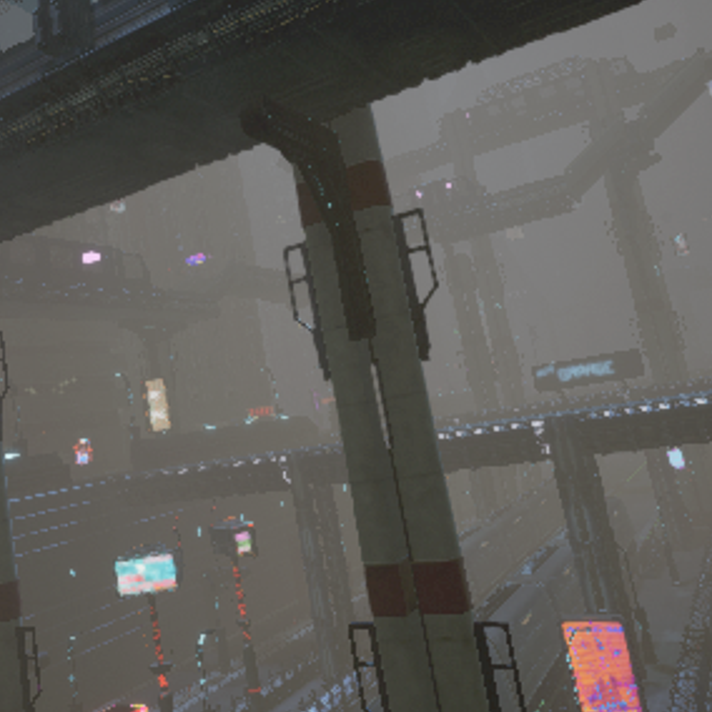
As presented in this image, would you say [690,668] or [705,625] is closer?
[690,668]

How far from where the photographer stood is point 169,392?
6000cm

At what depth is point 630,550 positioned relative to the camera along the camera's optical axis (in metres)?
58.7

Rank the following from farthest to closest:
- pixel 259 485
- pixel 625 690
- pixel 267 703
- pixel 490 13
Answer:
1. pixel 259 485
2. pixel 267 703
3. pixel 625 690
4. pixel 490 13

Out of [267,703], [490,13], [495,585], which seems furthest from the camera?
[495,585]

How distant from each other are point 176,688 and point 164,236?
41.9 metres

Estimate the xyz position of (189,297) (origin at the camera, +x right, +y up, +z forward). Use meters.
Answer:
(-13.14, 4.70, 60.25)

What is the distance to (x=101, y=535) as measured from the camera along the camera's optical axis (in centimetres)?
4666

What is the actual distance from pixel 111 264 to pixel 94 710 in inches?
1064

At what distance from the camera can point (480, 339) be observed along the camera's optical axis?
80.2 metres

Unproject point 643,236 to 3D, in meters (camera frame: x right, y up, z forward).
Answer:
(24.21, 10.83, 74.06)

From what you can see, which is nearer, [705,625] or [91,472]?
[705,625]

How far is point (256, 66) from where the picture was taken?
14.5 meters

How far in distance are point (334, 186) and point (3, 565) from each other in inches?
613

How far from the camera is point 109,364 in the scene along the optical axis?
65228 millimetres

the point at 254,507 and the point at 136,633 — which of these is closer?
the point at 136,633

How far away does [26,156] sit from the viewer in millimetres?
16374

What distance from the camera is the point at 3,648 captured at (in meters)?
23.5

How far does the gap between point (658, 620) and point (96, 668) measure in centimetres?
3109

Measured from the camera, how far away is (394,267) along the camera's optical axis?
1847 cm

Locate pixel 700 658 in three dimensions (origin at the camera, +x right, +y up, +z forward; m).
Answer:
(14.96, -13.30, 40.39)

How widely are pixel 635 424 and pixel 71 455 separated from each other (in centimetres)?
4111

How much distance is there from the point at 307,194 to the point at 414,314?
12.8 ft
